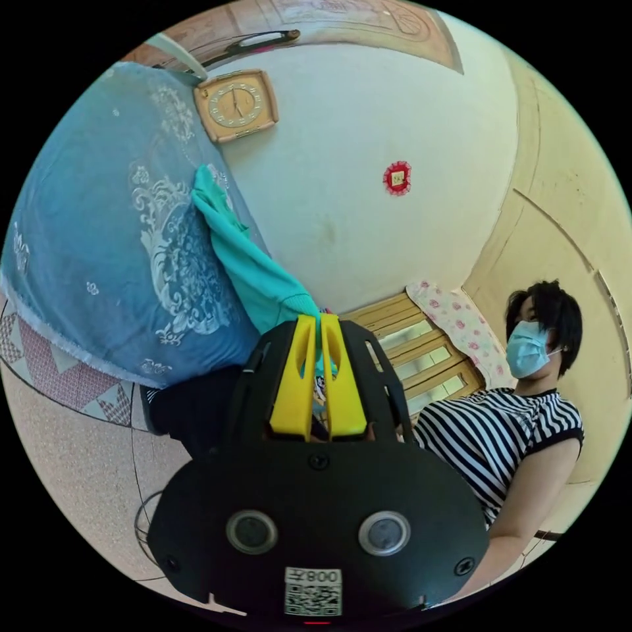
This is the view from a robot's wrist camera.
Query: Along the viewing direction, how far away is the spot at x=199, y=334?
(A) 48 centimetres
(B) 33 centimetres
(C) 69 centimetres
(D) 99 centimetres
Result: B
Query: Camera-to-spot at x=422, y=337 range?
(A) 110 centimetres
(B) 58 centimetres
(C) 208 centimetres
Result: C
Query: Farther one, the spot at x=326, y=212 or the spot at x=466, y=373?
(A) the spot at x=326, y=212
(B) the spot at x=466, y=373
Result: B
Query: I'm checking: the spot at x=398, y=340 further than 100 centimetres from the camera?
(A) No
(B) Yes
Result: B
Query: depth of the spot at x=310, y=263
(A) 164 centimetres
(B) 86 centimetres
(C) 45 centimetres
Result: A
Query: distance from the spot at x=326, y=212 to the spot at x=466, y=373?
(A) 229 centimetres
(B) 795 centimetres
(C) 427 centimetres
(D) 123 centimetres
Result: A
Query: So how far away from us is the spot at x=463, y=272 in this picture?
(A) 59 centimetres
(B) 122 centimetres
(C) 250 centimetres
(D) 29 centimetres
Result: C
